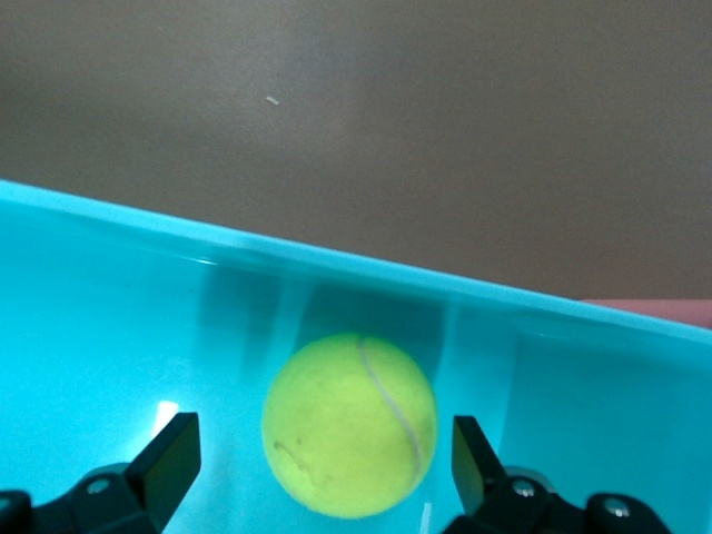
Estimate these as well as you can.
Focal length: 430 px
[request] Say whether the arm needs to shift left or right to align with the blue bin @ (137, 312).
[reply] Looks like left.
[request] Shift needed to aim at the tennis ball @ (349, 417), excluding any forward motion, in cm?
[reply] Move 0.8 centimetres to the right and 1.3 centimetres up to align with the tennis ball @ (349, 417).
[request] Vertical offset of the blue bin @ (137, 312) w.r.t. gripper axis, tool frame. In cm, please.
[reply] Jog 3.8 centimetres up.
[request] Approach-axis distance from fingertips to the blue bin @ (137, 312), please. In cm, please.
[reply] About 2.9 centimetres.
